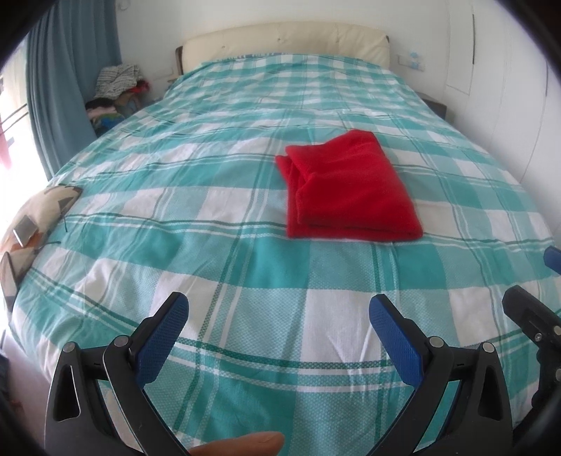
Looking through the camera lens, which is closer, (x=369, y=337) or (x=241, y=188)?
(x=369, y=337)

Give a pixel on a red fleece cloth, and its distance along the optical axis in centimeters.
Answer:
(351,189), 26.2 centimeters

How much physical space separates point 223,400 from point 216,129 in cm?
58.8

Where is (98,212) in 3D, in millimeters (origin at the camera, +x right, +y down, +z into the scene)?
(-373, -44, 336)

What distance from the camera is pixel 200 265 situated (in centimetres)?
24.6

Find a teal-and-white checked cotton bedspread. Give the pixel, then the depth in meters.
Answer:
(217,266), 0.246 meters

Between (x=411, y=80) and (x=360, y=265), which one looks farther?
(x=411, y=80)

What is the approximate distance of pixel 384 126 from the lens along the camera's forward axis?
50.7cm

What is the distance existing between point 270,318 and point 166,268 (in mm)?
143

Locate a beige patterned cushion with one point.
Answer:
[34,214]

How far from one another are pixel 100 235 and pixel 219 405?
1.124ft

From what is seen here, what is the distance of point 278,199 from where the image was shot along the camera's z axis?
31.9 cm

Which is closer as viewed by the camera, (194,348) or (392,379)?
(392,379)

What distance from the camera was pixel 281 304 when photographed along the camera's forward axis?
0.683 feet

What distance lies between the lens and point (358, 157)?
321 millimetres

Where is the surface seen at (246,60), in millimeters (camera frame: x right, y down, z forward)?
(-211, -1162, 1105)

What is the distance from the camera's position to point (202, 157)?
41.2cm

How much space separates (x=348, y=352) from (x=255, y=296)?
0.108m

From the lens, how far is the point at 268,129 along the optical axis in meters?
0.485

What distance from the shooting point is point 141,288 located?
0.225 m
